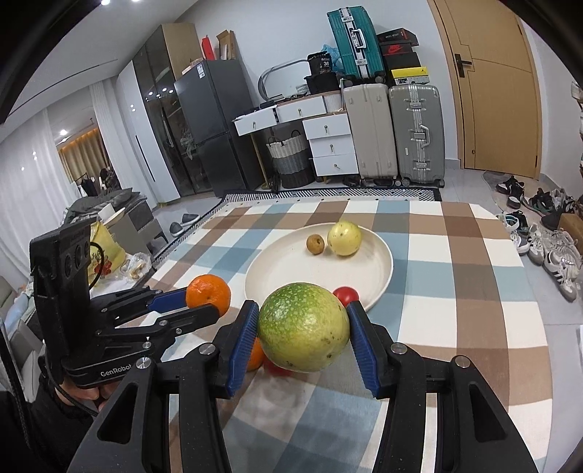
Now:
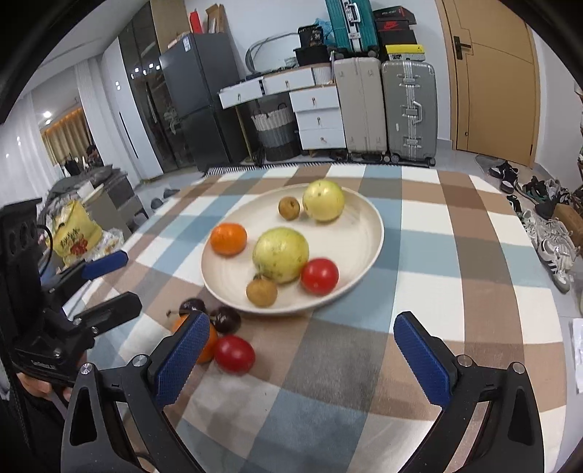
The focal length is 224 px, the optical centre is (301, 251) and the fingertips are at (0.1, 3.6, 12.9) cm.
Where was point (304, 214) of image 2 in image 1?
[328, 249]
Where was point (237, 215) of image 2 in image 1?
[270, 249]
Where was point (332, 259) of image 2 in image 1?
[353, 287]
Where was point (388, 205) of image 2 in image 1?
[397, 238]
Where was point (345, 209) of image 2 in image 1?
[361, 245]
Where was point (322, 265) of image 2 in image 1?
[345, 292]
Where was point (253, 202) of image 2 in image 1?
[283, 238]
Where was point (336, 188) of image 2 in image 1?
[355, 228]
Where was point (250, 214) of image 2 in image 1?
[282, 248]
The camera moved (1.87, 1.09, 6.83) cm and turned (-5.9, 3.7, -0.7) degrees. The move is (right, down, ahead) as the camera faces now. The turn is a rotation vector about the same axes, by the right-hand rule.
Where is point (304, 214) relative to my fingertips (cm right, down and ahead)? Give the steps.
In image 1: (328, 249)
Lens distortion: too large to triangulate
Depth by eye ≈ 34.1 cm
Right of the camera ≈ 0.5 cm
Down from the camera ≈ -5.8 cm
From the fingertips = (right, down, depth) - fingertips = (0.5, -5.8, 34.1) - (0.1, 3.6, 12.9) = (0.4, -9.4, 21.2) cm
Between the fingers? no
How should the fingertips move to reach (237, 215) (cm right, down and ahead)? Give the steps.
In image 1: (270, 249)
Lens distortion: too large to triangulate
Depth by eye ≈ 33.7 cm
Right of the camera ≈ -10.1 cm
Down from the camera ≈ -5.6 cm
From the fingertips = (right, down, depth) - fingertips = (-10.1, -5.6, 33.7) - (0.1, 3.6, 12.9) = (-10.2, -9.2, 20.8) cm
Between the fingers? no
